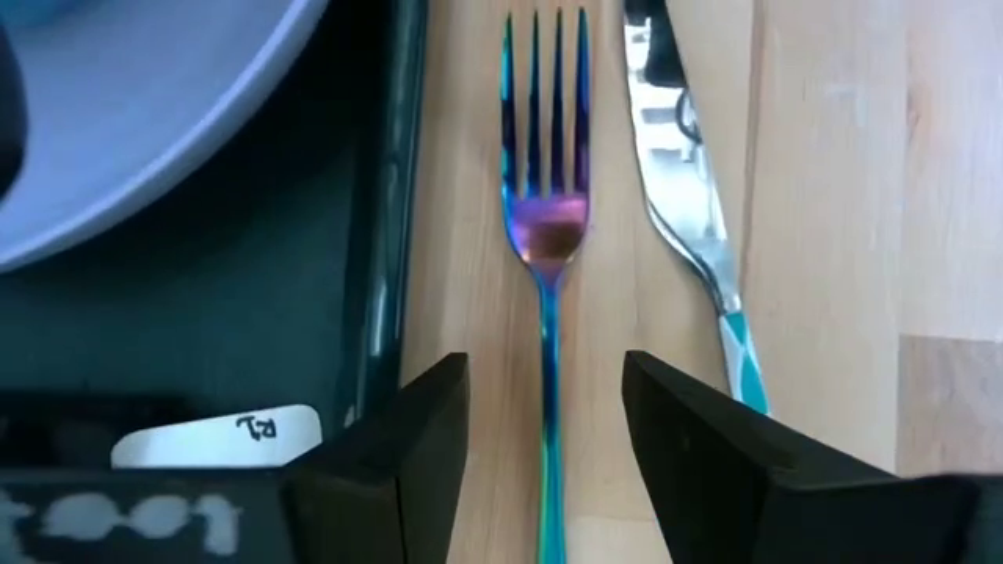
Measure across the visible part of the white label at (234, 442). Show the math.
True size ≈ 5.4 cm
Opposite edges: (110, 463), (322, 429)
Size in pixels = √((322 - 110)² + (463 - 429)²) = 215 px
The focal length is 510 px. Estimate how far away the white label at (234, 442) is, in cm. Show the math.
Distance = focal length × true size / size in pixels = 510 × 5.4 / 215 = 12.8 cm
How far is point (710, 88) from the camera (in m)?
0.147
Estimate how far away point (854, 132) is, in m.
0.144
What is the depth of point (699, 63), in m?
0.148
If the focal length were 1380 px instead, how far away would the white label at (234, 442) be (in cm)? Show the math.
Distance = focal length × true size / size in pixels = 1380 × 5.4 / 215 = 34.7 cm
